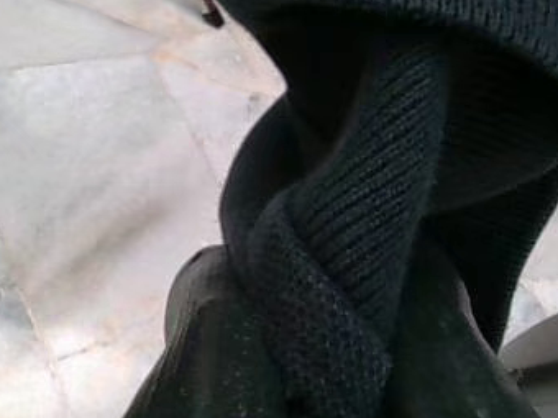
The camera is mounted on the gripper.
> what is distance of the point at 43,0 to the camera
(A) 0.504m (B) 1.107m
B
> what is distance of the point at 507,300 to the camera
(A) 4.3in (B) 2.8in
A
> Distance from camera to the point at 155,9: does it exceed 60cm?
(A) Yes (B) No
A
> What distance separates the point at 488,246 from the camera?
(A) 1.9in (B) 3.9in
B
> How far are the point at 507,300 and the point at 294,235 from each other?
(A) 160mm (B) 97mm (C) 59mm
C
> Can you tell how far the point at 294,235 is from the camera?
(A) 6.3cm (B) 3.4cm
A
